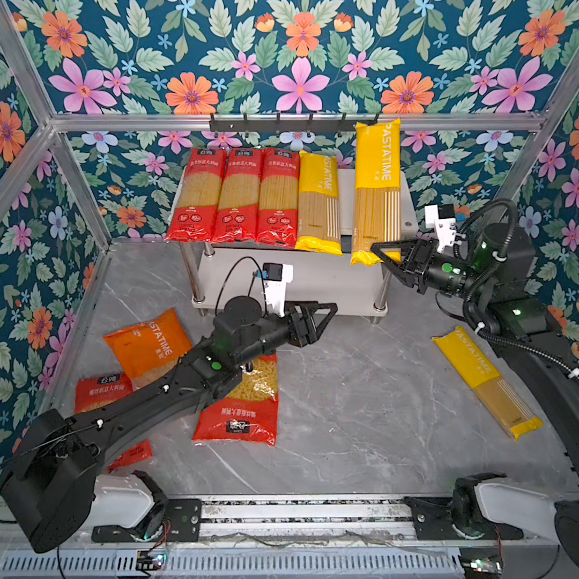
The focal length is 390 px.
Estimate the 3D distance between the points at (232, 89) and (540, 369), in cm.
80.5
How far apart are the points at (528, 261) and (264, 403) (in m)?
0.603
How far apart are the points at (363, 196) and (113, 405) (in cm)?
52.2
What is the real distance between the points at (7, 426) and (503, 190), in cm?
136.4
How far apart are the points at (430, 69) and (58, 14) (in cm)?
78.9
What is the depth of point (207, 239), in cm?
73.3
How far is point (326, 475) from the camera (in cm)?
81.6
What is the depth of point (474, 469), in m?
0.812
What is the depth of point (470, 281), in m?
0.583
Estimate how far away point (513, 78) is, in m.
0.883
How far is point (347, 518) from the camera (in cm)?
76.9
